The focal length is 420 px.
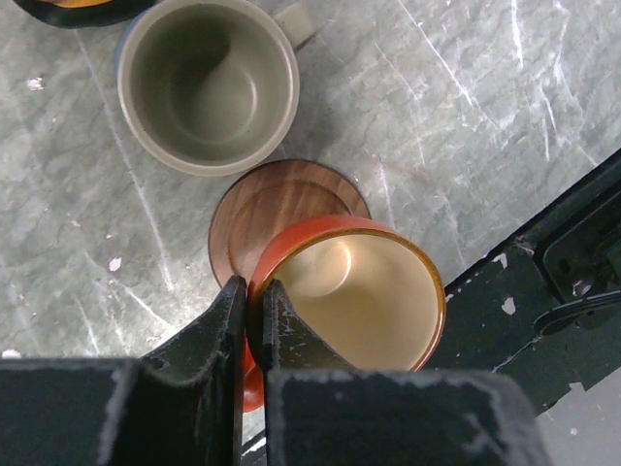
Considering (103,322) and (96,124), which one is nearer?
(96,124)

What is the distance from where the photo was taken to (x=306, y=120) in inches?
8.66

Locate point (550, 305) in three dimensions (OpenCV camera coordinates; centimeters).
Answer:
(15.1, 4.6, 27.6)

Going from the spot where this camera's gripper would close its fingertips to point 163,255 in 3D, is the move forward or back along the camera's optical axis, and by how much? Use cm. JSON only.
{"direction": "forward", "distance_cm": 7.0}

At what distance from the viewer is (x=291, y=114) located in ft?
0.53

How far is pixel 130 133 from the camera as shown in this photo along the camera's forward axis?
0.663 feet

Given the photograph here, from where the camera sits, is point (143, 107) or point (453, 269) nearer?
point (143, 107)

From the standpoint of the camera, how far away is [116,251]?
213 millimetres

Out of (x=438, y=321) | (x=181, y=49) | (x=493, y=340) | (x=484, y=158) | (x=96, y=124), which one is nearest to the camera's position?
(x=438, y=321)

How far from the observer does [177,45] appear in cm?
17.1

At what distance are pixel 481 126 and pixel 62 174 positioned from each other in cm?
22.5

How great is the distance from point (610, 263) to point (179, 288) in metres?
0.26

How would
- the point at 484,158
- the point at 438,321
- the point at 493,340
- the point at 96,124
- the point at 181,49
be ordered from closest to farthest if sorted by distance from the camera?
the point at 438,321 < the point at 181,49 < the point at 96,124 < the point at 484,158 < the point at 493,340

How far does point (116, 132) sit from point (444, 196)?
0.592 feet

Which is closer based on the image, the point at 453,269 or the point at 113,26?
the point at 113,26

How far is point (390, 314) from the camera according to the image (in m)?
0.16

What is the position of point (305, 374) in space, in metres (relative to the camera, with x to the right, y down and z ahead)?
(0.000, 0.011, 0.034)

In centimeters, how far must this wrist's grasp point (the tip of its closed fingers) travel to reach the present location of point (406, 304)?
5.4

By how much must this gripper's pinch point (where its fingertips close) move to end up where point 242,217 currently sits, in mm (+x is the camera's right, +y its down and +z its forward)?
(-18, -26, 70)

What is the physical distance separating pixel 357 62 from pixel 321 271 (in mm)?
114

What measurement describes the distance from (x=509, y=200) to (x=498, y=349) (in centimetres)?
9.5

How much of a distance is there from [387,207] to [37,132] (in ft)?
0.61

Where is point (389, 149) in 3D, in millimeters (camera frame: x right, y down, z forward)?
(43, -46, 233)

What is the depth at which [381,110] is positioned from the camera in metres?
0.23

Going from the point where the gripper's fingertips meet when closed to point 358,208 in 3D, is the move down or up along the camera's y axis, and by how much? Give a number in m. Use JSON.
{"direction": "up", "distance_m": 0.032}

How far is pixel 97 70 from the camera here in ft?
0.63

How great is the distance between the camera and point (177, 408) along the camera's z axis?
0.142ft
